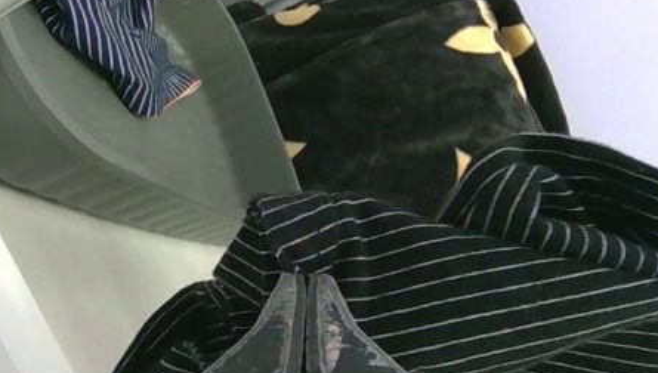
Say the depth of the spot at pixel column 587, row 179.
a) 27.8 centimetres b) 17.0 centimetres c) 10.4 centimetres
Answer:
b
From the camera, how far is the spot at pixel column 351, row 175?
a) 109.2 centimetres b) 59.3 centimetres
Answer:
b
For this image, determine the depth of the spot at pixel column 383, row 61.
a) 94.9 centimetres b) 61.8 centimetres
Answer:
b
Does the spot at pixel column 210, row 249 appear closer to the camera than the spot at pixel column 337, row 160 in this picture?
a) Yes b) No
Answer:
a
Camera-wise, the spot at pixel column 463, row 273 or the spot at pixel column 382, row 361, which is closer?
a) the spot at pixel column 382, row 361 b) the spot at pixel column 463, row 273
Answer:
a
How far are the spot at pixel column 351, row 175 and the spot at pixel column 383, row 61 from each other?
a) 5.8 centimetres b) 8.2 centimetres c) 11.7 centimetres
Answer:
c
